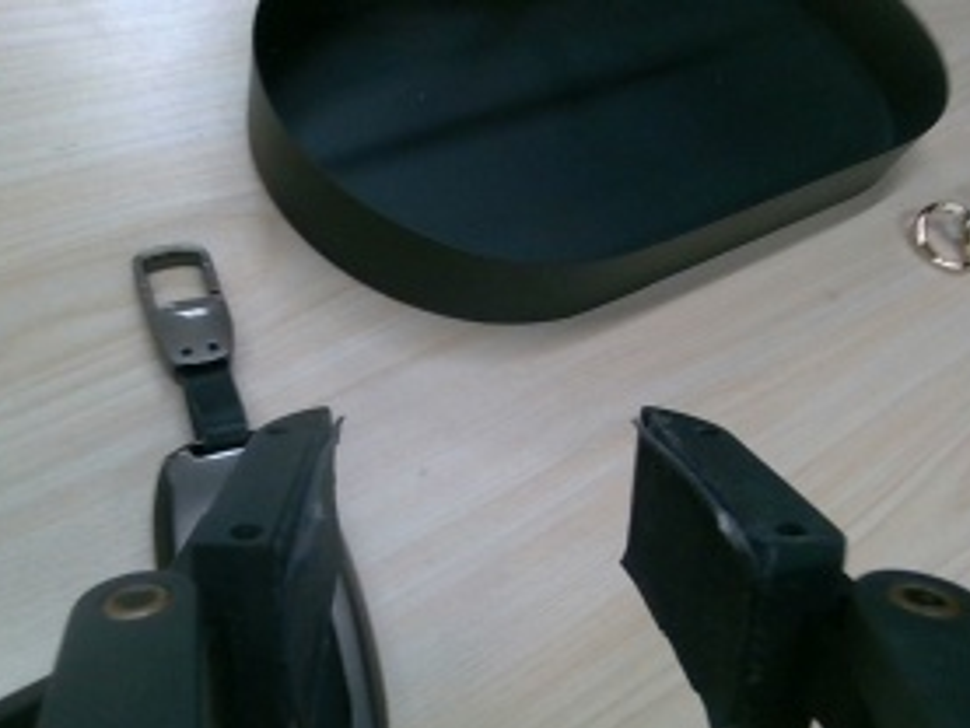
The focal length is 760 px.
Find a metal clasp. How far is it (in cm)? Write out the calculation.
Pixel: (187, 323)
Opposite edges: (149, 318), (219, 295)
Apparent span = √((219 − 149)² + (318 − 295)²) = 74 px
Real span ≈ 1.9 cm
Distance from the camera = focal length × real span / apparent span = 760 × 1.9 / 74 = 19.5 cm
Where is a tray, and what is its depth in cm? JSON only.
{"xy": [523, 148], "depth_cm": 26.8}
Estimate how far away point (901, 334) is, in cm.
27.1
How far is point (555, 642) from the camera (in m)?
0.188
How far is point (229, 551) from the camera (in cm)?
7.2
